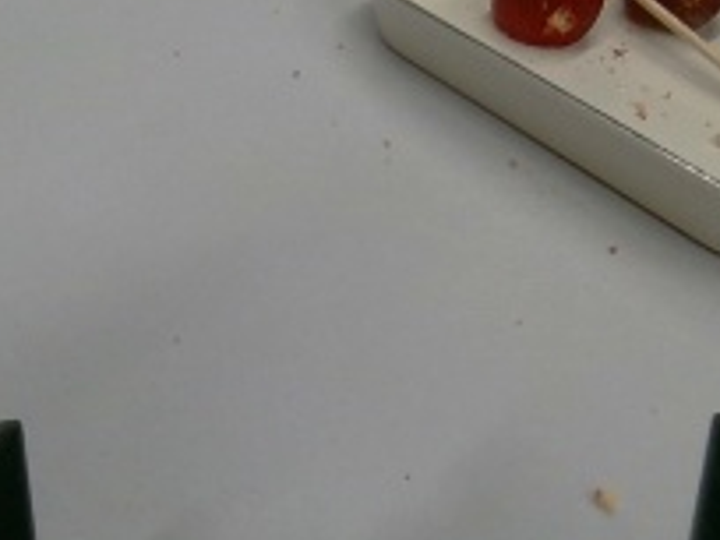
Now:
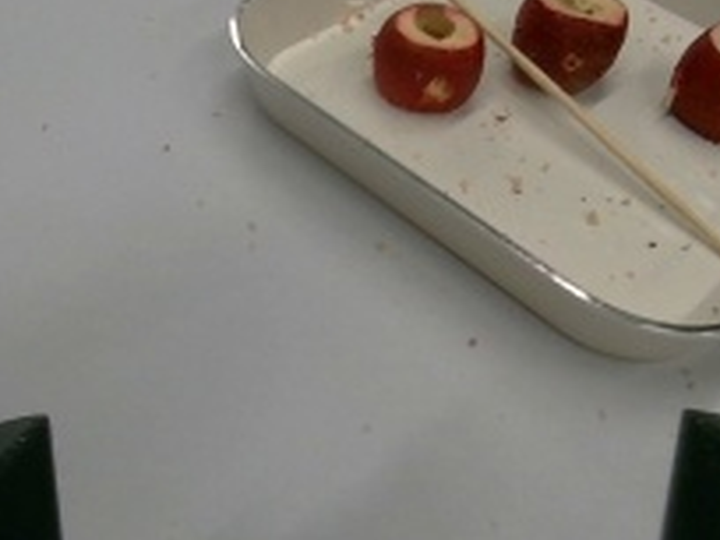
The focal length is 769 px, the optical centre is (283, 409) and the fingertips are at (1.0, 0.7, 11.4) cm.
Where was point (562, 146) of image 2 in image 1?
[681, 77]
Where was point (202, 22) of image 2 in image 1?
out of view
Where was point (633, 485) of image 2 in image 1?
out of view
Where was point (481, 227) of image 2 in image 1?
[624, 131]
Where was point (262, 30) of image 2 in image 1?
out of view
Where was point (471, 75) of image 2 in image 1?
[594, 5]
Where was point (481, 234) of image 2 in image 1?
[624, 138]
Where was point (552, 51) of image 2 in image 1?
out of view
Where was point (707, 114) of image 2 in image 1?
out of view
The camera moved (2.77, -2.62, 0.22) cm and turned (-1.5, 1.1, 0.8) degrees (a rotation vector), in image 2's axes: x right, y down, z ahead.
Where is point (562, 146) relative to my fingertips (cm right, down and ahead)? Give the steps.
In image 1: (681, 77)
Lens distortion: small
Corrected for the turn = (681, 77) rotated by (1.5, -1.1, -0.8) degrees = (662, 51)
Disparity in x = 662 - 562 = 100 px
Pixels from centre = 662 - 283 = 379 px
Depth = (focal length · move right - pixels from centre · move ahead) / disparity = (769 · 2.77 - 379 · 0.22) / 100 = (2130.13 - 83.38) / 100 = 2046.75 / 100 = 20.5 cm
Right of the camera = (x - centre x) · depth / focal length = (562 - 283) · 20.5 / 769 = 7.4 cm
Down from the camera = (y - centre y) · depth / focal length = (146 - 409) · 20.5 / 769 = -7.0 cm
Offset = (right, down, depth) - fingertips = (7.4, -7.0, 20.5) - (1.0, 0.7, 11.4) = (6.4, -7.7, 9.1) cm
Between the fingers? no
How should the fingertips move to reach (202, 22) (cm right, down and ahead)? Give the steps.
In image 1: out of view, so can't triangulate
Depth ≈ 22.5 cm
Right of the camera = (x - centre x) · depth / focal length = (202 - 283) · 22.5 / 769 = -2.4 cm
Down from the camera = (y - centre y) · depth / focal length = (22 - 409) · 22.5 / 769 = -11.3 cm
Offset = (right, down, depth) - fingertips = (-2.4, -11.3, 22.5) - (1.0, 0.7, 11.4) = (-3.4, -12.0, 11.1) cm
Between the fingers? no
